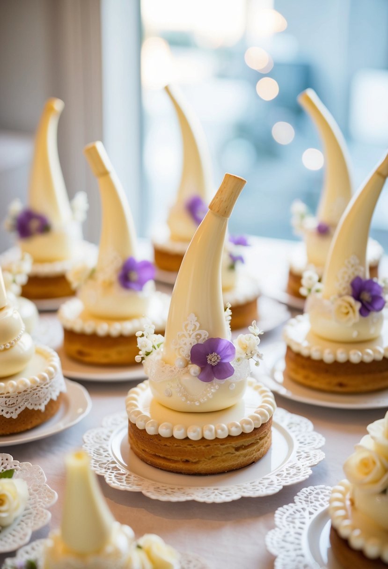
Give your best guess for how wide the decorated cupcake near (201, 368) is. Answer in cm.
8.0 cm
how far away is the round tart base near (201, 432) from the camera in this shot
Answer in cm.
62.2 cm
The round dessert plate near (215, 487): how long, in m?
0.132 m
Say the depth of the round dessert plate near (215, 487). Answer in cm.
61.4 cm
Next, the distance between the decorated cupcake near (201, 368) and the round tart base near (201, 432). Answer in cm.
3.7 cm
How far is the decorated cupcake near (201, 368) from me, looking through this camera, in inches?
24.7 in
